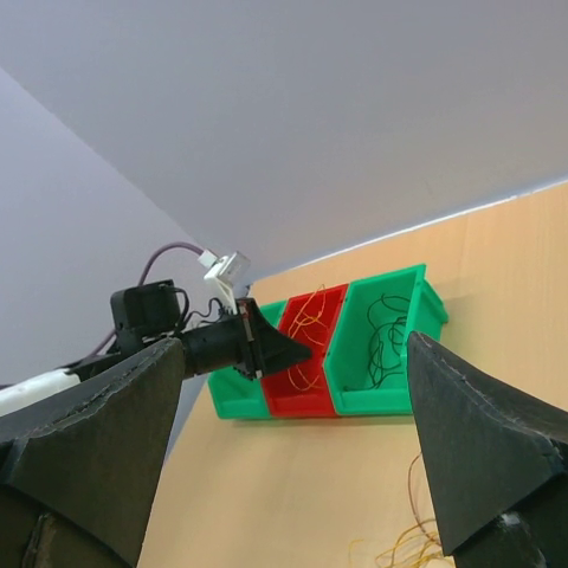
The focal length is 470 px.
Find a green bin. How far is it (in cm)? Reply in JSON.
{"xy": [387, 307], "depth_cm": 66.1}
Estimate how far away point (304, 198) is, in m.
0.835
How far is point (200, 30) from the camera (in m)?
0.647
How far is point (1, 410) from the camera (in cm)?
40.1
